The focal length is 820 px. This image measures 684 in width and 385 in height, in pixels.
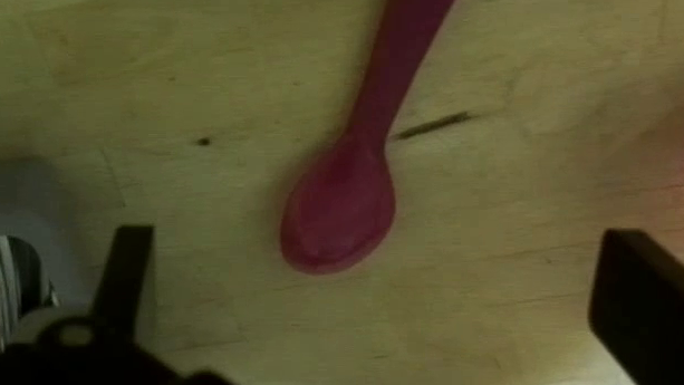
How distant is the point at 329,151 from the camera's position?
0.800 ft

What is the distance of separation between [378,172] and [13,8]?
114mm

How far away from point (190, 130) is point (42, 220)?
0.055m

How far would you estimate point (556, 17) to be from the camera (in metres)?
0.223

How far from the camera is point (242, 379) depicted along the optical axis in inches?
12.18

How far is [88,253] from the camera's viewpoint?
0.861 ft

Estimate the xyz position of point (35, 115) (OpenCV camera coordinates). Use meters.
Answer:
(-0.089, -0.022, 0.226)

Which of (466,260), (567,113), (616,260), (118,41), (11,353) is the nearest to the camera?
(11,353)

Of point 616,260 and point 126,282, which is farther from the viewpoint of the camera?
point 616,260

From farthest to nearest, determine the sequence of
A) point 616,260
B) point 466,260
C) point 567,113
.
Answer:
point 466,260 → point 567,113 → point 616,260

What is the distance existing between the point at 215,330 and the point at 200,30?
0.396 feet

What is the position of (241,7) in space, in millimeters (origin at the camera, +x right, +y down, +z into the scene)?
(-26, -48, 211)

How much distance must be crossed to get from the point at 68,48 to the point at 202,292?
0.101 metres

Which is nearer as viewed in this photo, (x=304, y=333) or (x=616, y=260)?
(x=616, y=260)

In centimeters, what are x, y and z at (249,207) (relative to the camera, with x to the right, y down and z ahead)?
(-2.9, 0.5, 25.5)

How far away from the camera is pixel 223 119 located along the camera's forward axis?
23.3 cm

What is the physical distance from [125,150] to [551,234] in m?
0.137

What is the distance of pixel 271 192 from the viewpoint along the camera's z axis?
9.94 inches

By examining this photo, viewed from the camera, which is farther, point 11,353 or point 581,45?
point 581,45

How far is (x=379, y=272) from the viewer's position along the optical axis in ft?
0.913

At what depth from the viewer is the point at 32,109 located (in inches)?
8.85

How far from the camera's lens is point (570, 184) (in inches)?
10.27

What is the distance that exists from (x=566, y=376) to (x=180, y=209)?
0.526 feet
